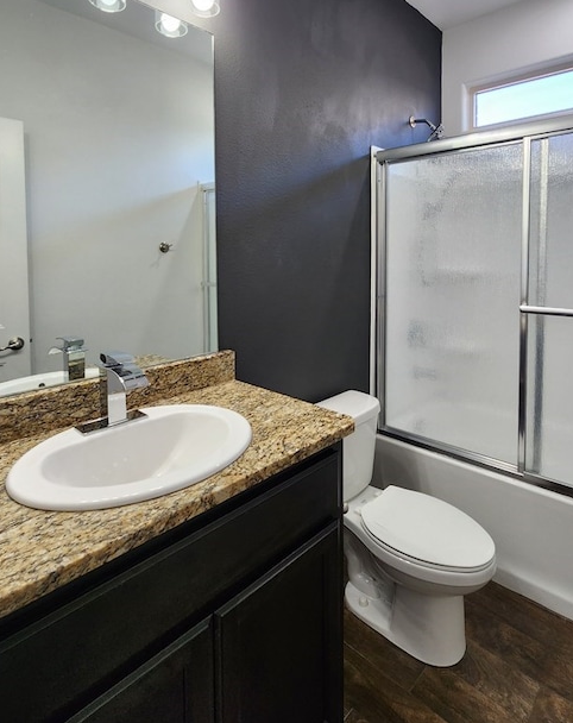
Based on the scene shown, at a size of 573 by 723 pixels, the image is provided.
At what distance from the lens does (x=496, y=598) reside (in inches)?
70.9

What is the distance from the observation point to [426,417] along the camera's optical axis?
2.15m

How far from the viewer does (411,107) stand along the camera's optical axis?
2179mm

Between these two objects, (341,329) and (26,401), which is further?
(341,329)

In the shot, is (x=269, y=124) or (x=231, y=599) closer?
(x=231, y=599)

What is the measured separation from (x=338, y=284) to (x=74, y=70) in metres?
1.21

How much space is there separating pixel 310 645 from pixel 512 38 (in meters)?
2.72

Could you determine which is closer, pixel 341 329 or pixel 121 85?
pixel 121 85

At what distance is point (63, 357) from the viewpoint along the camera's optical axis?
47.4 inches

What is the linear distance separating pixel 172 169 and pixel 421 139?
62.5 inches

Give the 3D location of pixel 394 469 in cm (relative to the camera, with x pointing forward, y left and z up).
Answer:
(221, -54, -52)

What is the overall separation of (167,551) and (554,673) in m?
1.44

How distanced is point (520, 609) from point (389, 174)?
1.92m

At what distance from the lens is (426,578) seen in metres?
1.39

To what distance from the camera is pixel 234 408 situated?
1245 millimetres

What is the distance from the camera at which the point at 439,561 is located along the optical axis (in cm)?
138

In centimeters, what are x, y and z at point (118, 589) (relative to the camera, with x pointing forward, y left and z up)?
(72, 25, -33)

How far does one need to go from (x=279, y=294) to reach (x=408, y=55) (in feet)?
4.97

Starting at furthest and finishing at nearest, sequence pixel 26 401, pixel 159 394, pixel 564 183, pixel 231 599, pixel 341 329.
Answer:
pixel 341 329 > pixel 564 183 > pixel 159 394 > pixel 26 401 > pixel 231 599

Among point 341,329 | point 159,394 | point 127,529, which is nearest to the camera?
point 127,529

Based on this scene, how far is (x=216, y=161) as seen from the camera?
1.42 m

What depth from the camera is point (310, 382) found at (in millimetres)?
1895

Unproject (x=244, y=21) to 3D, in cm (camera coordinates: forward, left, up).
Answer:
(142, 14, 115)
